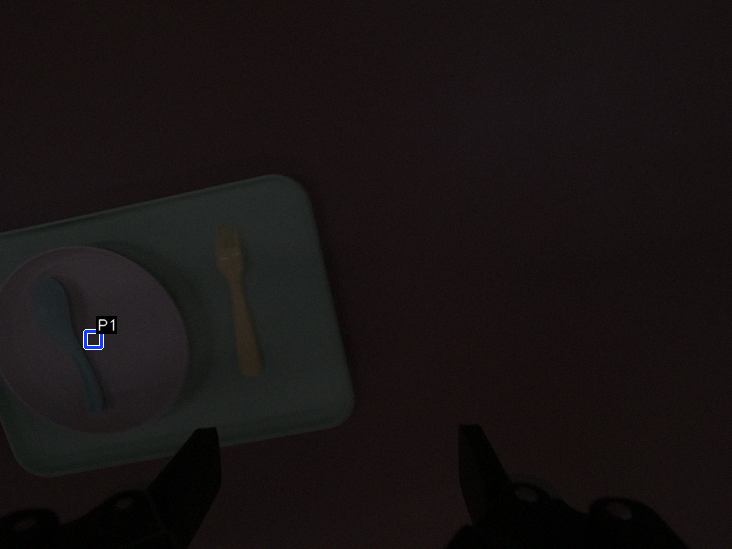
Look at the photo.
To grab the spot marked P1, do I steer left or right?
left

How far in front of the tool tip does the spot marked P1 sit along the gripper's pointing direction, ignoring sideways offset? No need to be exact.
11 in

